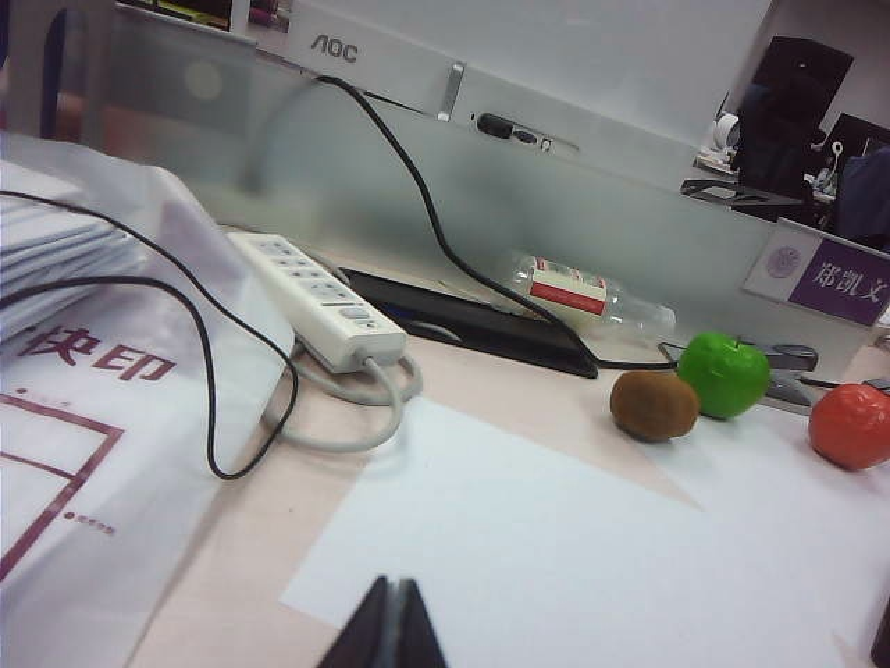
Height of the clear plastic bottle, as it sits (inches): 2.2
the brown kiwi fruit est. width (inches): 2.7
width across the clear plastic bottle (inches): 2.4
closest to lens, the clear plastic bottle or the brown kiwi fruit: brown kiwi fruit
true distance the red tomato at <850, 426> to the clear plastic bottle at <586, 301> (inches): 10.2
